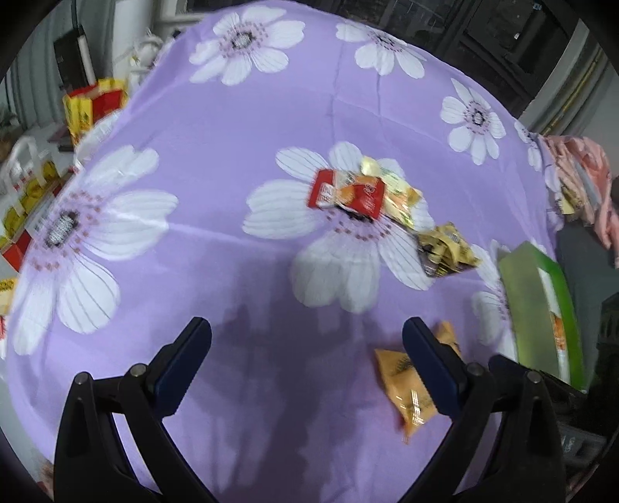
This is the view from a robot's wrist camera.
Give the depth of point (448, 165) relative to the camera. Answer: 41.7 cm
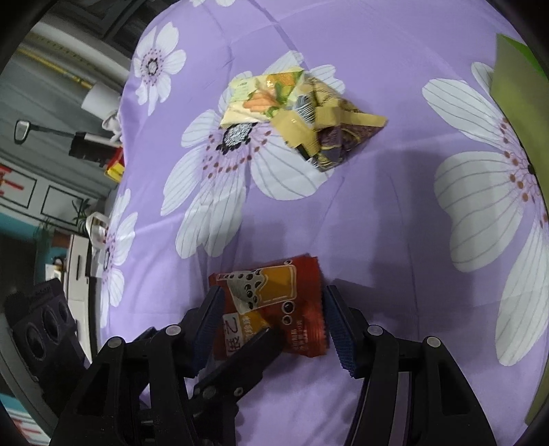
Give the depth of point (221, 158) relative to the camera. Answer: 20.6 cm
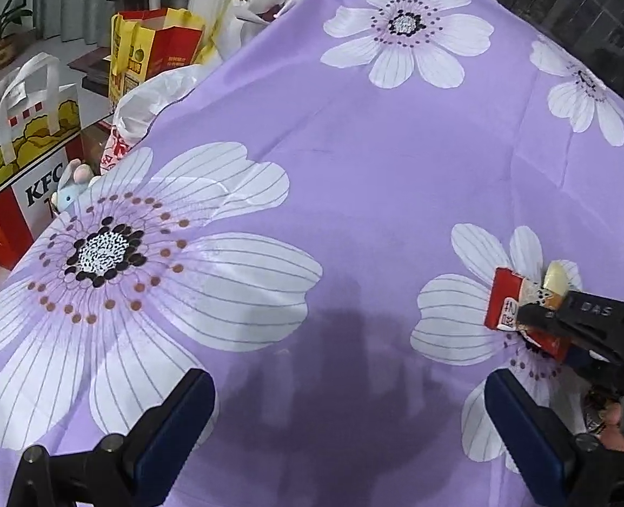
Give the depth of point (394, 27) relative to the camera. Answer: 40.1 cm
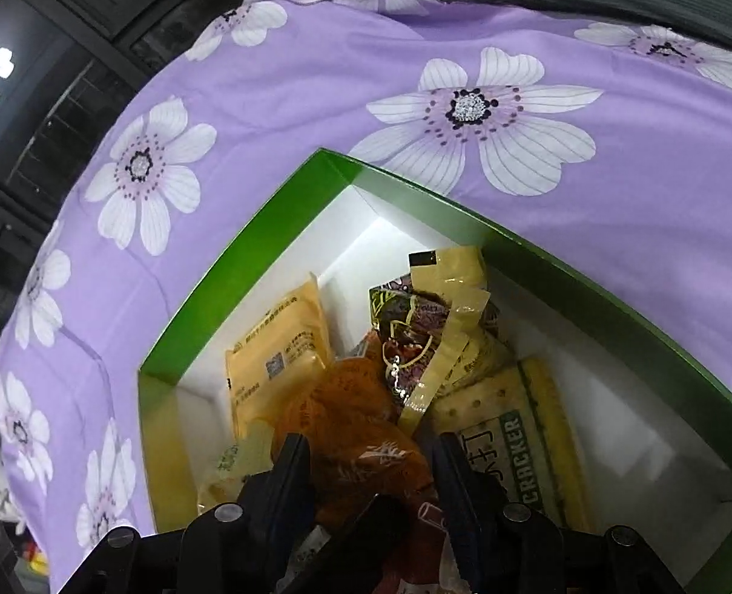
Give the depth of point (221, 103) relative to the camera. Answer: 45.6 cm
